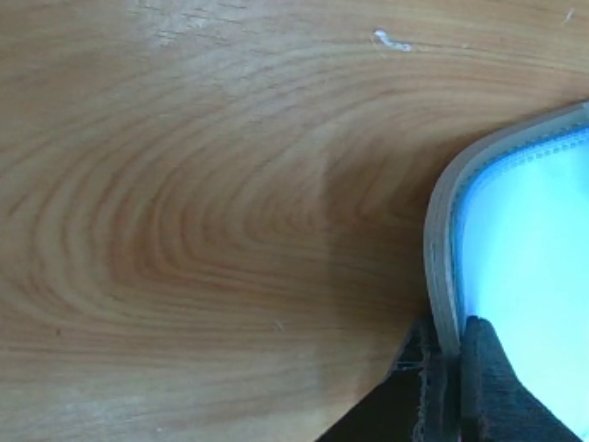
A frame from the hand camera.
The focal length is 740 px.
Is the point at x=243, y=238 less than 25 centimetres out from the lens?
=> Yes.
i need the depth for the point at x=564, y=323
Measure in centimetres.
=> 15.8 centimetres.
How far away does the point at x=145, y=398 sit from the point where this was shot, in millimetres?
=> Around 127 millimetres.
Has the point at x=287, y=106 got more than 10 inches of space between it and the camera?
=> No.
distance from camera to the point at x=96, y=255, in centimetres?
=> That's 11.2 centimetres.
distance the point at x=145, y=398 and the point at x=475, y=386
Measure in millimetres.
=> About 55 millimetres, straight-line.
